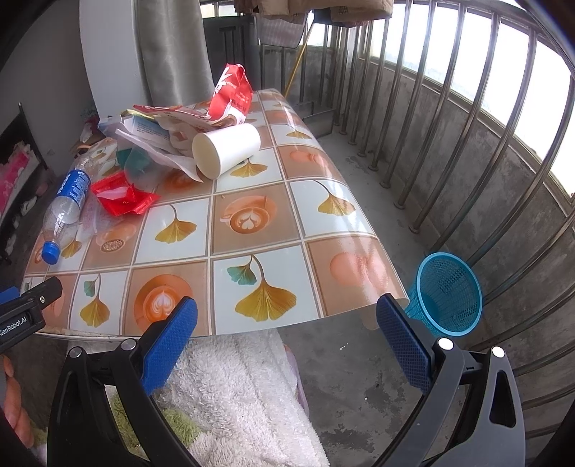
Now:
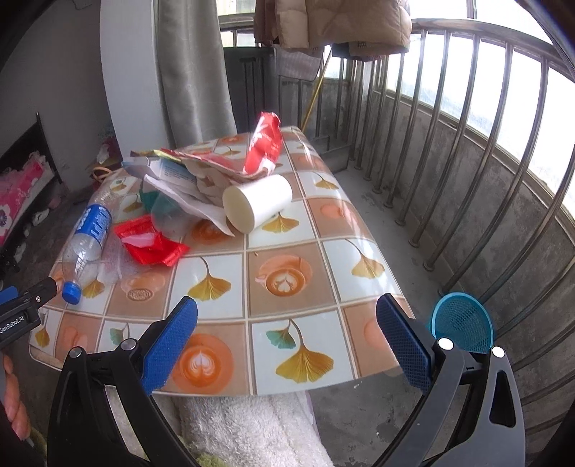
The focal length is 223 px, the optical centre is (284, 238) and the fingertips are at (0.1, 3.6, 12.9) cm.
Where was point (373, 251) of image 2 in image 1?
[344, 192]
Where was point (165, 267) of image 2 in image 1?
[136, 217]
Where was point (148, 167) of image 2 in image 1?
[121, 124]
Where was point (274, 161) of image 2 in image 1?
[243, 112]
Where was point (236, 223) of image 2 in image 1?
[204, 170]
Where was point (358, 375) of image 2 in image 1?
[324, 314]
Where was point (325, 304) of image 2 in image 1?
[289, 239]
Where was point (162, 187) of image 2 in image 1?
[133, 139]
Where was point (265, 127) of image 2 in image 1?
[229, 76]
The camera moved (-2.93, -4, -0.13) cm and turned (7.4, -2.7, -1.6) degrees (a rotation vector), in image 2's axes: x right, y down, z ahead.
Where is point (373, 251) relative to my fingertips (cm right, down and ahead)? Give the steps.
Match in image 1: (344, 192)
Lens distortion: too large to triangulate
Depth by eye ≈ 29.0 cm
Right of the camera ≈ 12.4 cm
Down from the camera ≈ 1.8 cm
Offset = (right, down, depth) − fingertips = (12.4, 1.8, 29.0) − (0.1, 3.6, 12.9) = (12.3, -1.8, 16.1) cm
If I closed now, would that point be between the fingertips? no
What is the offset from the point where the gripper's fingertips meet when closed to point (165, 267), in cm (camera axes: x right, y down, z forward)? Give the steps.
Match in image 1: (136, 217)
Lens distortion: too large to triangulate
Depth by eye ≈ 27.0 cm
Right of the camera ≈ -16.1 cm
Down from the camera ≈ 4.0 cm
Offset = (right, down, depth) − fingertips = (-16.1, 4.0, 27.0) − (0.1, 3.6, 12.9) = (-16.2, 0.4, 14.1) cm
If I closed now, would that point be between the fingertips? no
